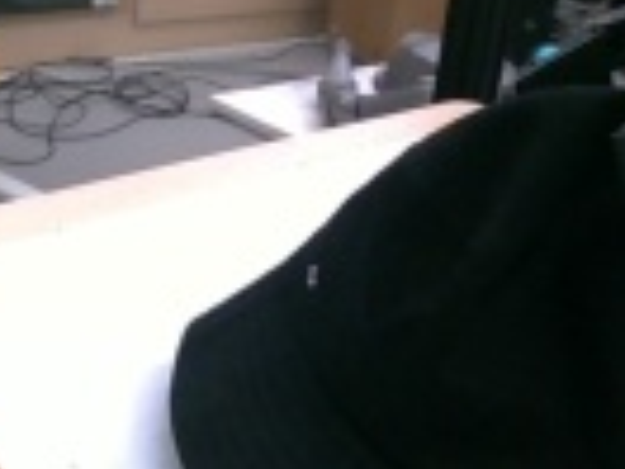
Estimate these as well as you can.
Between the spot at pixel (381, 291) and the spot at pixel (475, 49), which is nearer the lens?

The spot at pixel (381, 291)

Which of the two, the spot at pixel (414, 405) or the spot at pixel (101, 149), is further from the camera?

The spot at pixel (101, 149)

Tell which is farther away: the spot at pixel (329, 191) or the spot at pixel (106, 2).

The spot at pixel (106, 2)

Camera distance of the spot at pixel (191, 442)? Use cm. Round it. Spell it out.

Forty-two centimetres

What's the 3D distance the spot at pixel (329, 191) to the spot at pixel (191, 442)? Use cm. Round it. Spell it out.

Thirty-four centimetres

